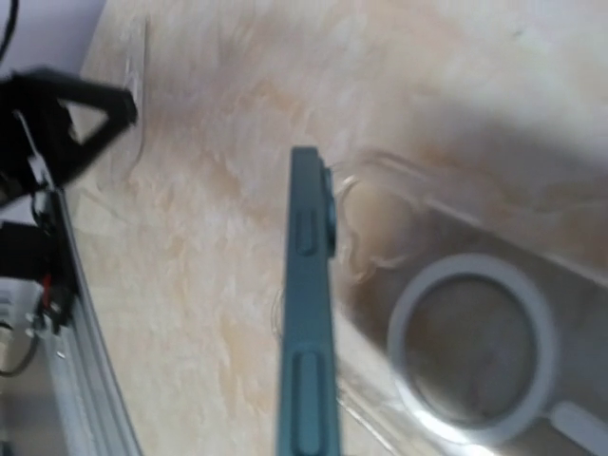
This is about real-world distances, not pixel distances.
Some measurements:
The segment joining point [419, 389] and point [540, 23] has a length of 11.9 cm.
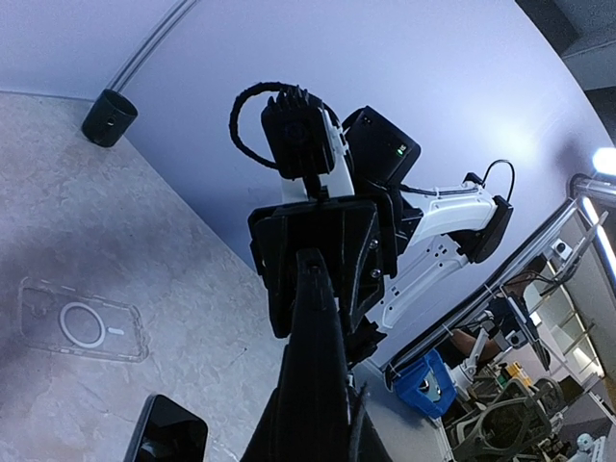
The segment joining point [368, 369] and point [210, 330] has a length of 48.0 cm.
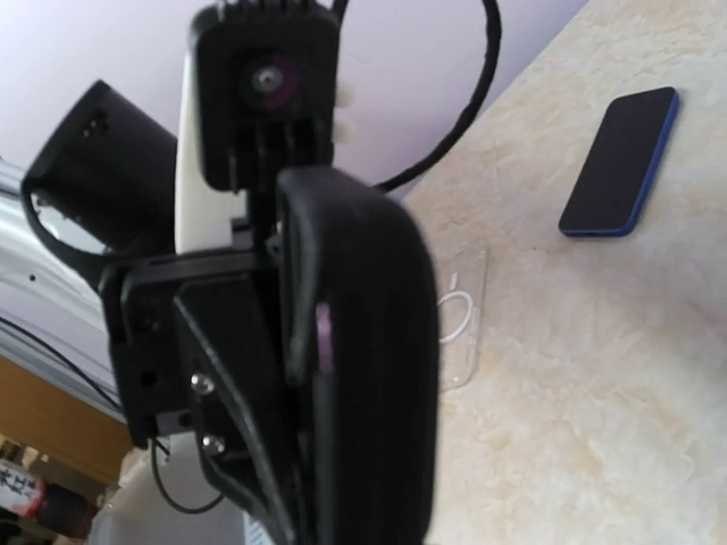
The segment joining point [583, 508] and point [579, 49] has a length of 49.4 cm.
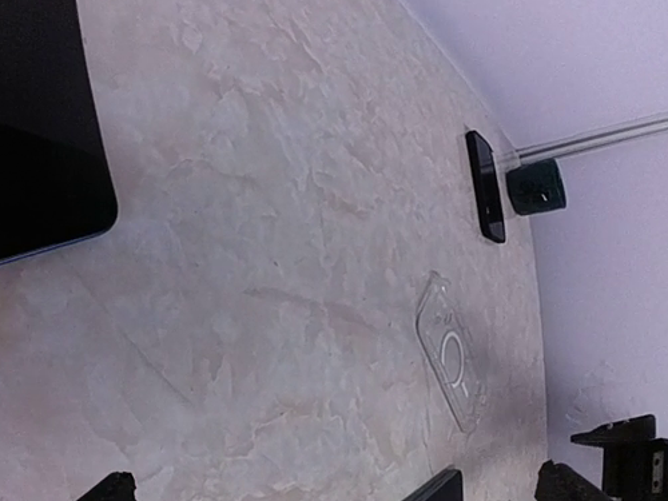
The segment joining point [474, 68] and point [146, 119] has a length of 61.8 cm.
